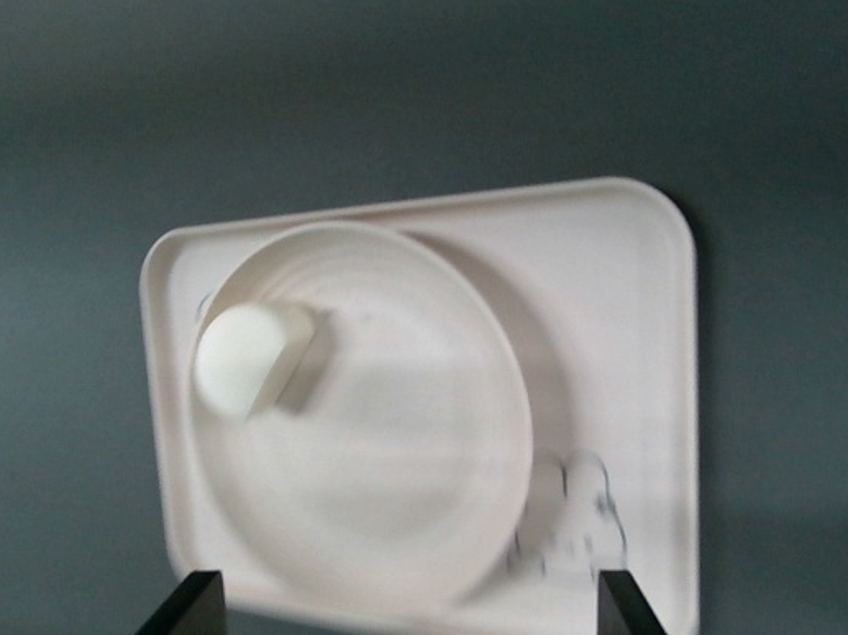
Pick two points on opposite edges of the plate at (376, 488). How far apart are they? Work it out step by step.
Real size ≈ 21.0 cm
Opposite edges: (360, 223), (360, 611)
Size in pixels = 611 − 223 = 388 px
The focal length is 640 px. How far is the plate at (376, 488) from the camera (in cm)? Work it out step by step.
Distance = focal length × real size / size in pixels = 640 × 21.0 / 388 = 34.6 cm
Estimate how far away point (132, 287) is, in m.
0.387
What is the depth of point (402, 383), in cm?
32.3
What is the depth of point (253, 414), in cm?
33.7
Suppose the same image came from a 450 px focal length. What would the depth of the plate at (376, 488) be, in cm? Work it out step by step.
Distance = focal length × real size / size in pixels = 450 × 21.0 / 388 = 24.4 cm
